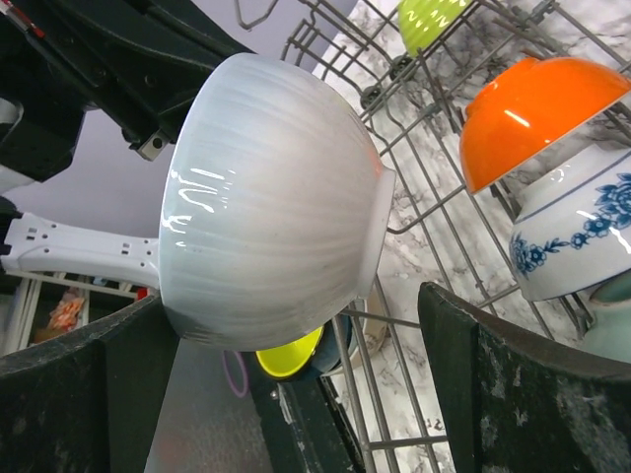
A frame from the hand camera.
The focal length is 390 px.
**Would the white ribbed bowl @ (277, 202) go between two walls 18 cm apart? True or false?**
true

